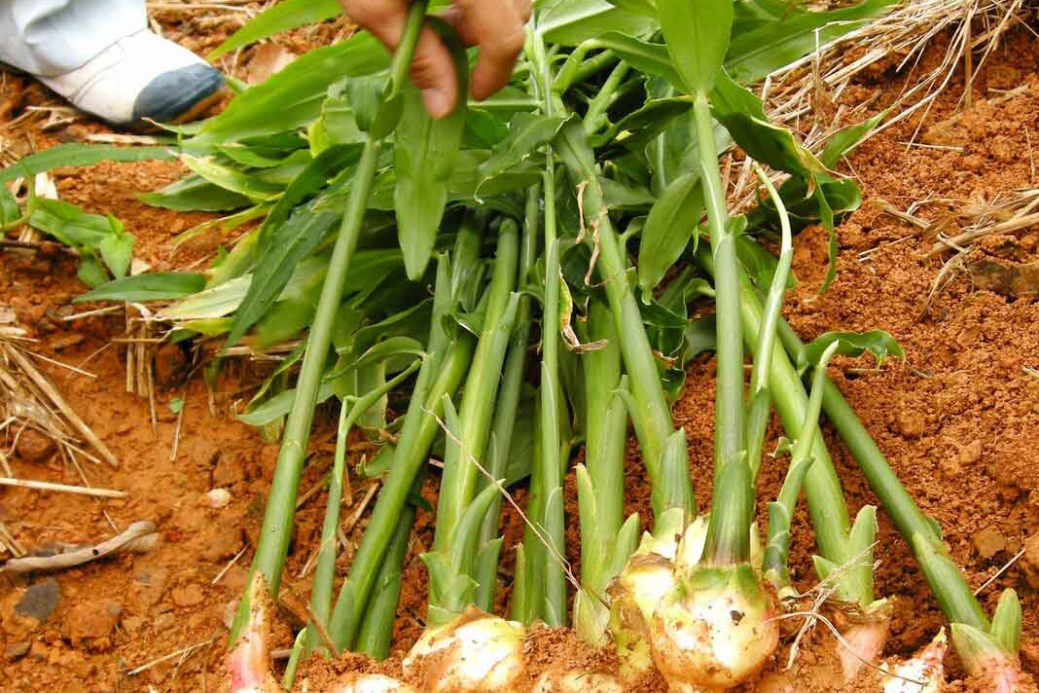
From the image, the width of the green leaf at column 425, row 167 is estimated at 0.028 m.
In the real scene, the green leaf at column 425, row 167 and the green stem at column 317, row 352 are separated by 0.116 m, point to point.
